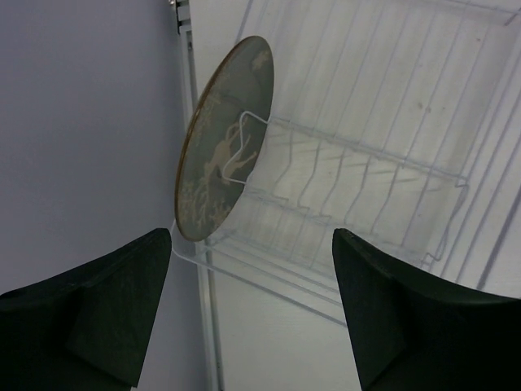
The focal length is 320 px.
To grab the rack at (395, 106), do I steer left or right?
Right
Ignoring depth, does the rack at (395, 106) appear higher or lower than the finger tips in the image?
Higher
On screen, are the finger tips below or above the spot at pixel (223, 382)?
Above
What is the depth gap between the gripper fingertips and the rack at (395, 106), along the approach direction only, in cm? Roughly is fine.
26 centimetres
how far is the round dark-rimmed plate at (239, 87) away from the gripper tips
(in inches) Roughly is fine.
7 inches
